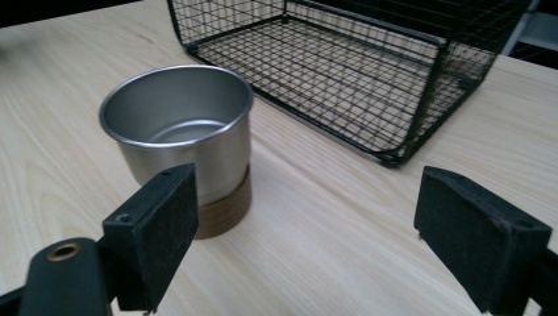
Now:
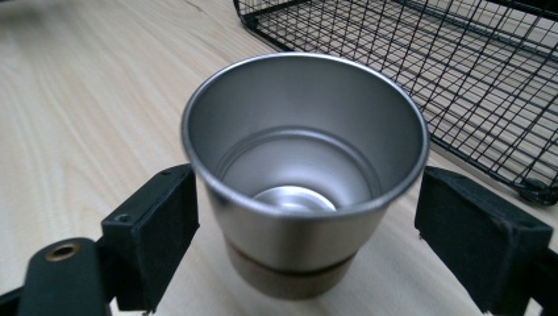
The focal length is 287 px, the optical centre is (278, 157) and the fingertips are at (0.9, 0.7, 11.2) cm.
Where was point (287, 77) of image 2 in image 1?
[184, 81]
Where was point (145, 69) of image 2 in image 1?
[99, 90]
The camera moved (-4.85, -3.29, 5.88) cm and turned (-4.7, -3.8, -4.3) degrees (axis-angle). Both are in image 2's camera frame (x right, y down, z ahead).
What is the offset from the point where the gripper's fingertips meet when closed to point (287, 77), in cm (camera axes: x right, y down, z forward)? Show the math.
Same point in image 1: (184, 81)
Lens distortion: small
Corrected for the turn = (184, 81) rotated by (4.7, 3.8, 4.3) degrees = (209, 51)
Shift in x = 209 - 287 = -78 px
Pixels from centre = 209 - 278 = -69 px
Depth = (focal length * move right - pixels from centre * move ahead) / shift = (287 * (-4.85) - (-69) * 5.88) / (-78) = (-1391.95 - (-405.72)) / (-78) = -986.23 / (-78) = 12.6 cm
Right of the camera = (x - centre x) * depth / focal length = (287 - 278) * 12.6 / 287 = 0.4 cm
Down from the camera = (y - centre y) * depth / focal length = (77 - 157) * 12.6 / 287 = -3.5 cm
Offset = (right, down, depth) - fingertips = (0.4, -3.5, 12.6) - (0.9, 0.7, 11.2) = (-0.5, -4.2, 1.4) cm
Between the fingers? no
